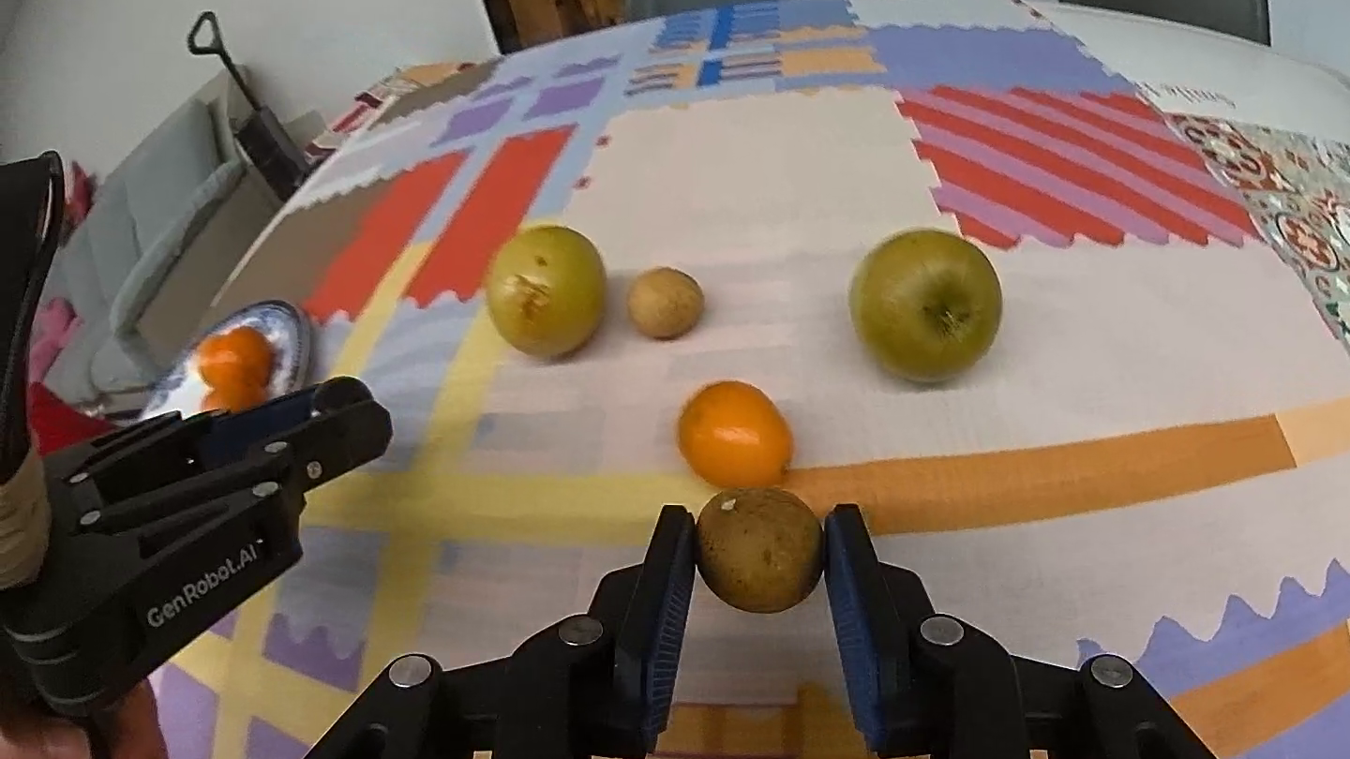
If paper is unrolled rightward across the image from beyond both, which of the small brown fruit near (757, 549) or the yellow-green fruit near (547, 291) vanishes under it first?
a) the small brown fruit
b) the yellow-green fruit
b
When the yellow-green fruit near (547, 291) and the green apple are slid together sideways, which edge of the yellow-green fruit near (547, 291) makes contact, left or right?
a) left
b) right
b
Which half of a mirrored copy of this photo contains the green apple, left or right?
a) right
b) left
b
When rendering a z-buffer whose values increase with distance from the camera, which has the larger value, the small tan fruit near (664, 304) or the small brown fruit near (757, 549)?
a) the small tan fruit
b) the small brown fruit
a
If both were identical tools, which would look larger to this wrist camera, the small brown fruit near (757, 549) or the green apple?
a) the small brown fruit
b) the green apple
a
